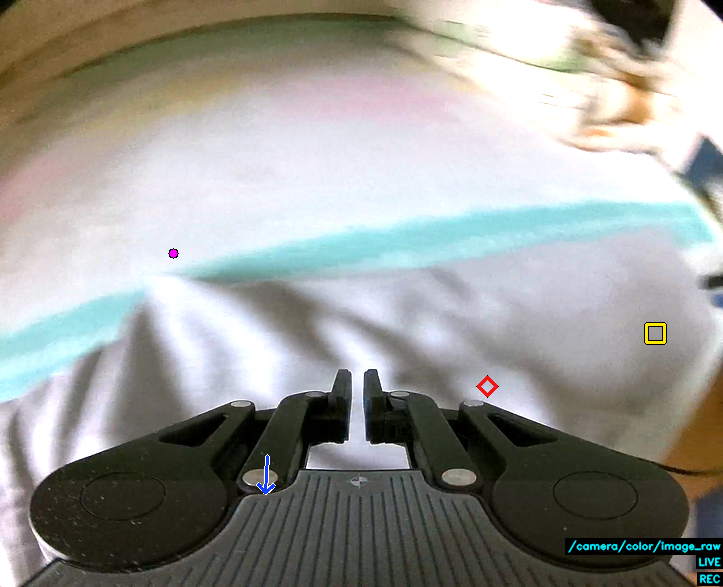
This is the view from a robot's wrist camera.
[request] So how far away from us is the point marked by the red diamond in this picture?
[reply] 22.0 centimetres
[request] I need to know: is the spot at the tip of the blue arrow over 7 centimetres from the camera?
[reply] no
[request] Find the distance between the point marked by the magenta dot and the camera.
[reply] 26.3 centimetres
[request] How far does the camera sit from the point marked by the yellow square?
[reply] 26.4 centimetres
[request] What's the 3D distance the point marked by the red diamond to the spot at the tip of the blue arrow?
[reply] 19.5 centimetres
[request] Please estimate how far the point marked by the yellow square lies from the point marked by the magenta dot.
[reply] 49.6 centimetres
